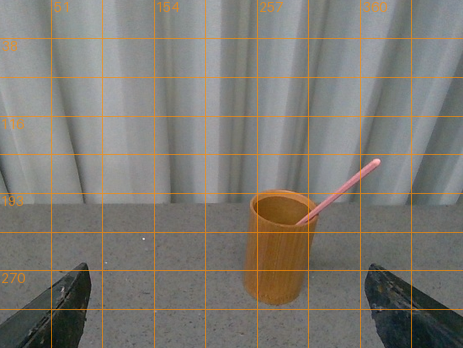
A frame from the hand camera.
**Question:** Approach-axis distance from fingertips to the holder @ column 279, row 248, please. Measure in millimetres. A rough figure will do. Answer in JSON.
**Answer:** {"value_mm": 230}

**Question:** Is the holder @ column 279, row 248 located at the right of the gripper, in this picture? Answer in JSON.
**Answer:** {"value": true}

